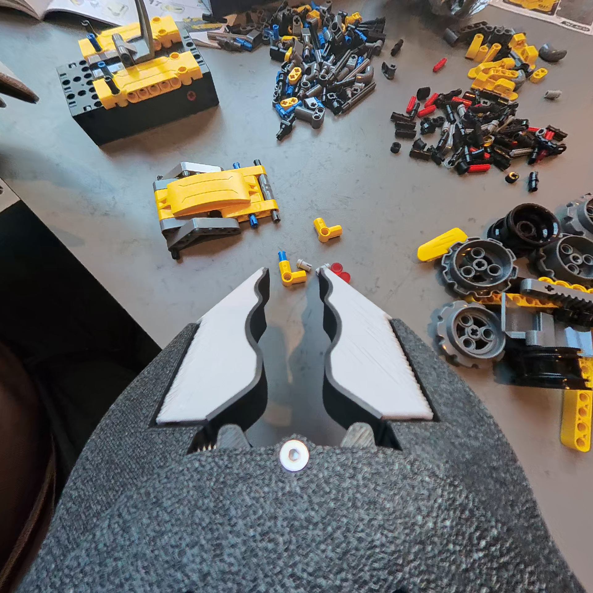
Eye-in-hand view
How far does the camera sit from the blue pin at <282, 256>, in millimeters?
166
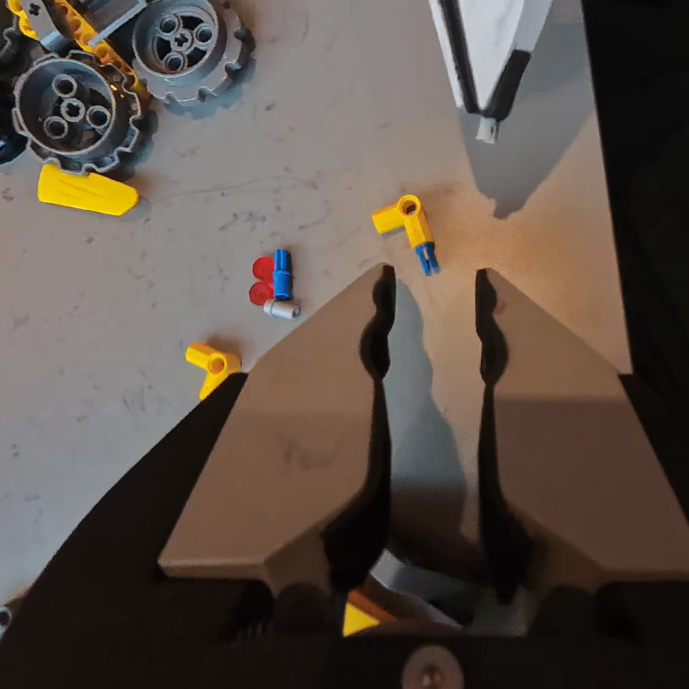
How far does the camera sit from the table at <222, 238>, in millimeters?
184
